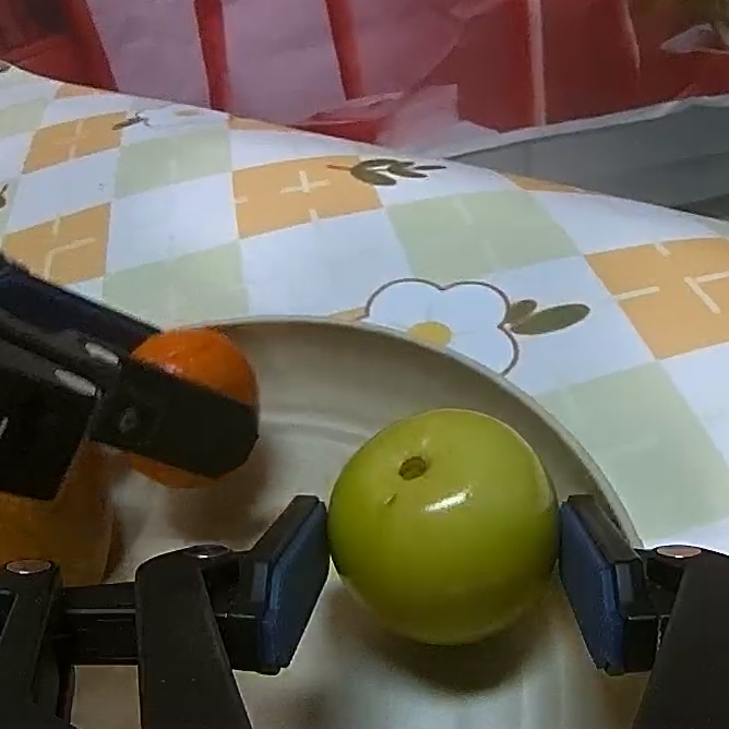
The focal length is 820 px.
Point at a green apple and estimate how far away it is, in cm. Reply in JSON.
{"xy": [441, 509], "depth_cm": 13.0}
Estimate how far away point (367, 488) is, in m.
0.14
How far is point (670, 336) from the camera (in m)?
0.23
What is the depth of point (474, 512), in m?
0.13
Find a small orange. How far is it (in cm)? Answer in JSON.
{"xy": [205, 356], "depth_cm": 18.7}
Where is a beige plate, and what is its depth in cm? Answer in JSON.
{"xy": [332, 386], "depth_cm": 21.1}
